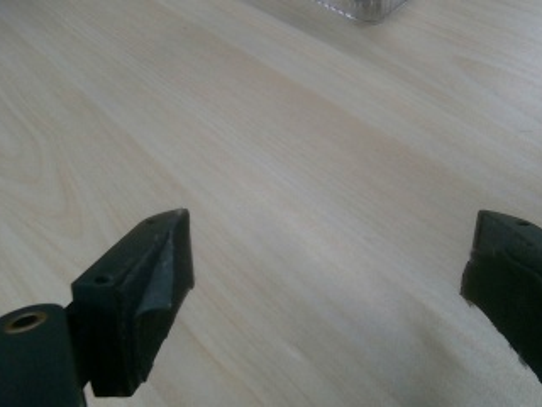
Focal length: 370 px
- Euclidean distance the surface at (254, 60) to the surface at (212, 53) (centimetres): 2.7
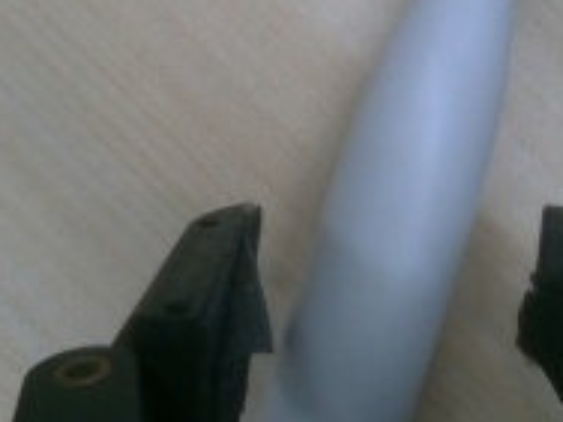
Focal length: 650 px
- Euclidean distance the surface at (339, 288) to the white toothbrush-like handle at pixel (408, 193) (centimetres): 2.0
